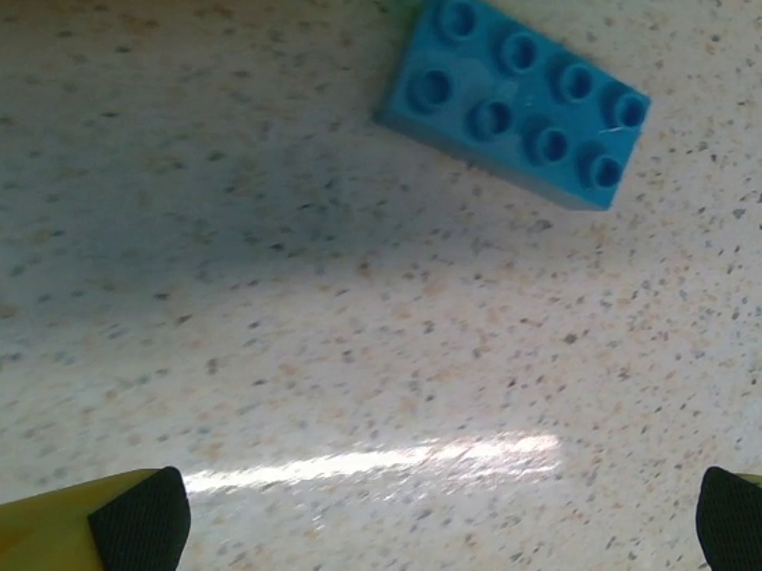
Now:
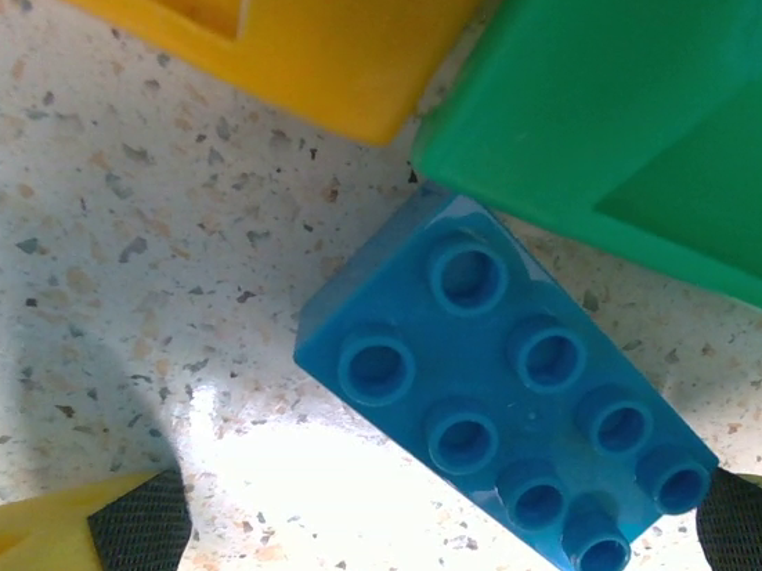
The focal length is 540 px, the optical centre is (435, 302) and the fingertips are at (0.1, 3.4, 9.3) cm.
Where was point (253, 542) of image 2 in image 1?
[420, 286]
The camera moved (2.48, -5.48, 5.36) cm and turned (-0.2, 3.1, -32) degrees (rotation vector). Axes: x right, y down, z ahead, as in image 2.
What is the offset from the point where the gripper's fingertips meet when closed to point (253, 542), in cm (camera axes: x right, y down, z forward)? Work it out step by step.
Same point in image 1: (420, 286)
Lens distortion: small
Corrected for the turn = (420, 286) rotated by (0.2, -3.1, 32) degrees = (404, 271)
Disparity in y = 271 - 542 = -271 px
Pixels from centre = 271 - 302 = -31 px
Depth = (focal length × move down - pixels from centre × move ahead) / disparity = (540 × (-5.48) - (-31) × 5.36) / (-271) = (-2959.2 - (-166.16)) / (-271) = -2793.04 / (-271) = 10.3 cm
Right of the camera = (x - centre x) × depth / focal length = (253 - 435) × 10.3 / 540 = -3.5 cm
Down from the camera = (y - centre y) × depth / focal length = (542 - 302) × 10.3 / 540 = 4.6 cm
From the fingertips = (right, down, depth) - fingertips = (-3.5, 4.6, 10.3) - (0.1, 3.4, 9.3) = (-3.6, 1.2, 1.0) cm
Between the fingers? maybe
